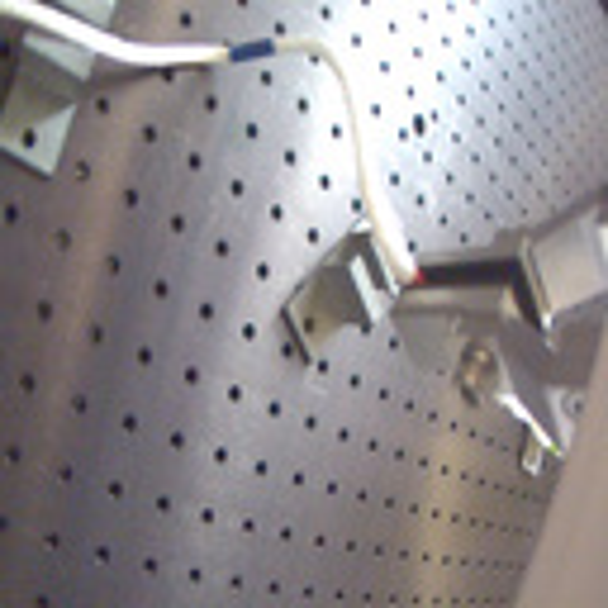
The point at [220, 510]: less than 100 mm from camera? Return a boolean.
false
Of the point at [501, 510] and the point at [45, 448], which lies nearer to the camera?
the point at [45, 448]
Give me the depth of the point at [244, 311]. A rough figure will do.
About 248 mm from the camera.
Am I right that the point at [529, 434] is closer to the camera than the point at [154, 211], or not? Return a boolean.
false
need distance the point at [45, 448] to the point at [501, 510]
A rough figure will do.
They're about 345 mm apart.
